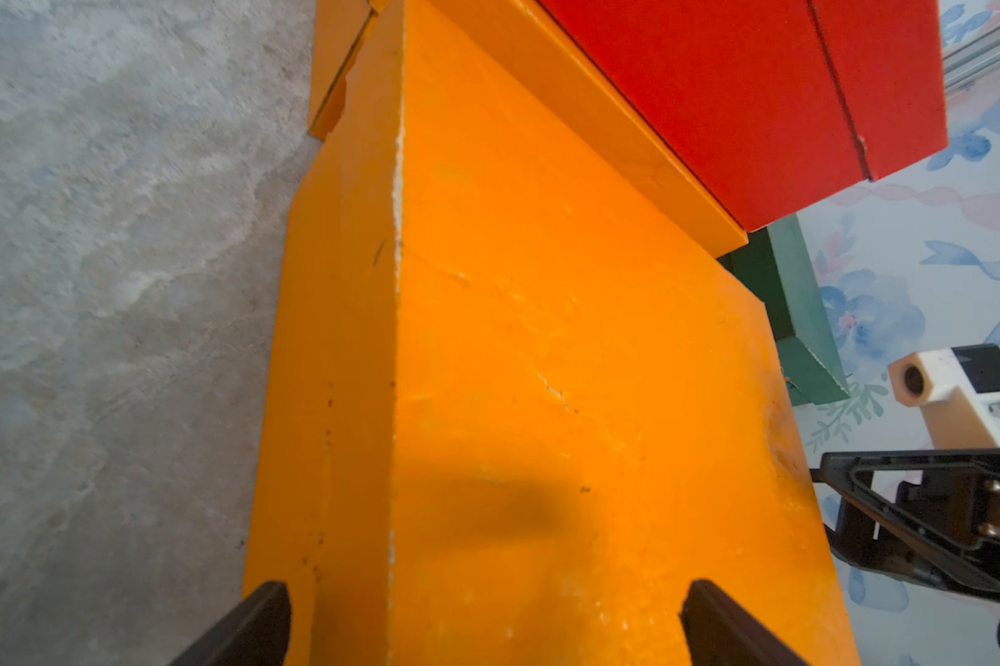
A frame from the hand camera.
- the orange box at (533, 451) forward separation from the gripper tips along the gripper's pointing direction: 3.0 cm
- the orange box at (533, 451) in-plane fingertip correction: right by 1.2 cm, up by 1.6 cm
